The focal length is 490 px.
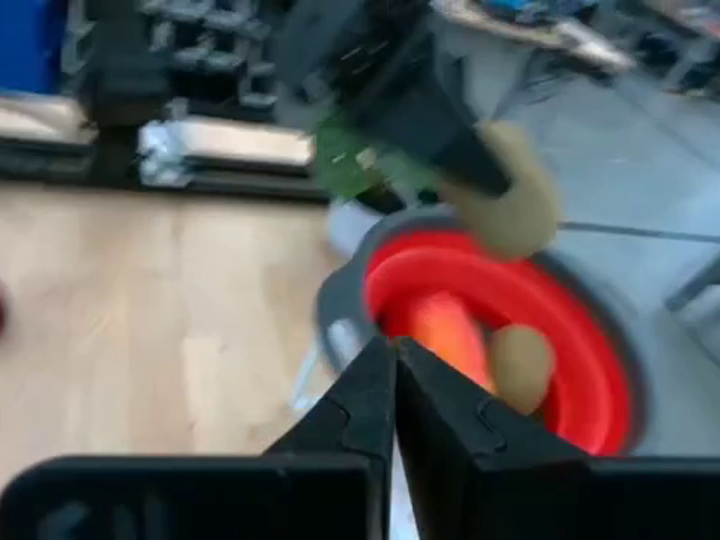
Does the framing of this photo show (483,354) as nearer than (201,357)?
Yes

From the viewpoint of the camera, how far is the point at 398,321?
1.056 ft

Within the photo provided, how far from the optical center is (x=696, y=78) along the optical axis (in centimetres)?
521.7

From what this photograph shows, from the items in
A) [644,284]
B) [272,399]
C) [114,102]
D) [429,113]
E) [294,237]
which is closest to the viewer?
[429,113]

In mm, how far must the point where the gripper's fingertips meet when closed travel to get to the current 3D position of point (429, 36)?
143

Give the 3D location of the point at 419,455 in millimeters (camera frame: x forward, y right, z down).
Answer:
(81, 10, 31)

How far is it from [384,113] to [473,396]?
17.0cm

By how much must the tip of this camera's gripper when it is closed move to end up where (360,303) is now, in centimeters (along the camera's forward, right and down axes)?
(14.7, -0.6, -0.1)

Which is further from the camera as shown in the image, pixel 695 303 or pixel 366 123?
pixel 695 303

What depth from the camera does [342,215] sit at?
0.60m

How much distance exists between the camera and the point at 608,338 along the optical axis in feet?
1.09

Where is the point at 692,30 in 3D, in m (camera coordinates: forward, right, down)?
(5.000, 3.380, -2.438)

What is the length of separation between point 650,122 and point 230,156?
5322 millimetres

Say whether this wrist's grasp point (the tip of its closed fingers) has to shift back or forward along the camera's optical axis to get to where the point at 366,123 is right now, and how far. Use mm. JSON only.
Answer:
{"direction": "forward", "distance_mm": 110}

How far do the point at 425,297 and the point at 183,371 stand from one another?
24.1cm

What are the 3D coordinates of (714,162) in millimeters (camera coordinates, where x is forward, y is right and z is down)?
(4510, 3252, -985)

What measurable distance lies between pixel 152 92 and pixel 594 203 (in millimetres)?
3136

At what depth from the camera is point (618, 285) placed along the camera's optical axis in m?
2.54

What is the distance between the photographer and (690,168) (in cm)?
426.7

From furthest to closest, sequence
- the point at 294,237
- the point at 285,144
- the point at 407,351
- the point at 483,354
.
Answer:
the point at 285,144, the point at 294,237, the point at 483,354, the point at 407,351

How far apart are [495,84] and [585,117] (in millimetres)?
1092

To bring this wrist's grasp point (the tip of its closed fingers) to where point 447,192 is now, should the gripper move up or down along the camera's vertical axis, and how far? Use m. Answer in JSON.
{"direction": "up", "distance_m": 0.057}

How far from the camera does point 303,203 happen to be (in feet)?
2.18

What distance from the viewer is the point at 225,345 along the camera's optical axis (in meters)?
0.47

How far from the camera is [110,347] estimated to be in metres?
0.42

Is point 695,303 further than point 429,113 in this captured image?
Yes

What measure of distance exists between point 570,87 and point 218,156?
5021mm
